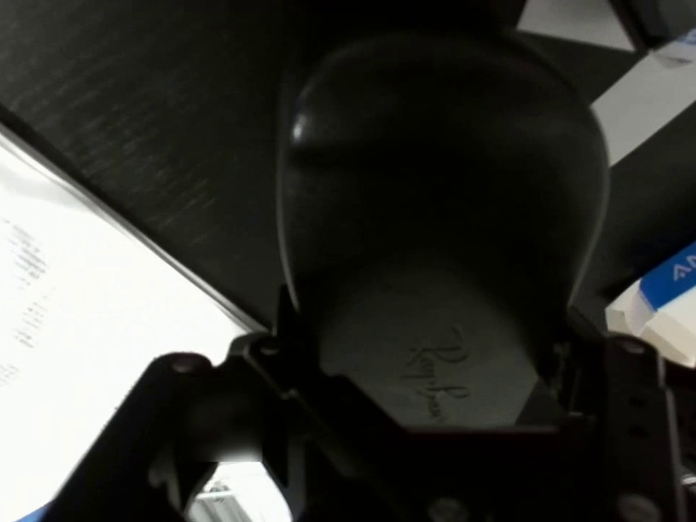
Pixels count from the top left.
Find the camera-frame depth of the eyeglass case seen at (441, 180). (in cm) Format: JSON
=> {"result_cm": 12.2}
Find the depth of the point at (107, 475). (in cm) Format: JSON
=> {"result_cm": 8.1}
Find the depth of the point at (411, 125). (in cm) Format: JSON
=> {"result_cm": 11.5}
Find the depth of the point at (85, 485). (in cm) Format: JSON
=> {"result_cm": 7.9}
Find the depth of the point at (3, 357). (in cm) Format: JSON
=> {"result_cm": 23.7}
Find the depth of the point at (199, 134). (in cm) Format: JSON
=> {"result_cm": 17.3}
